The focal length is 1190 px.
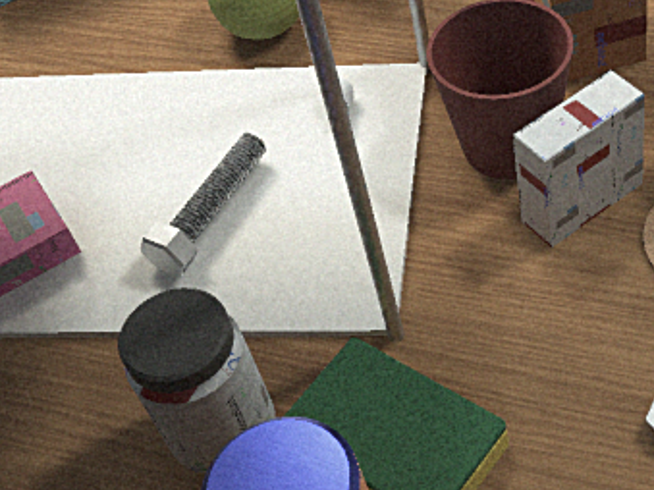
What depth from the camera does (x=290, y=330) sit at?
0.723 meters

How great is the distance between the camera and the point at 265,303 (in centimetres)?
73.9

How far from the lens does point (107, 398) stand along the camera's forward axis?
0.726 m

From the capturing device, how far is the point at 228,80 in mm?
874

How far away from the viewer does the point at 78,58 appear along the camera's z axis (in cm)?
93.0

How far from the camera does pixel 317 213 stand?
0.777 metres

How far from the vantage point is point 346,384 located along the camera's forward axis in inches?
26.28

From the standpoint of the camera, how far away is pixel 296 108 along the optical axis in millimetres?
842

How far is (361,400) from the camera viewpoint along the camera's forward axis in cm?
65.9
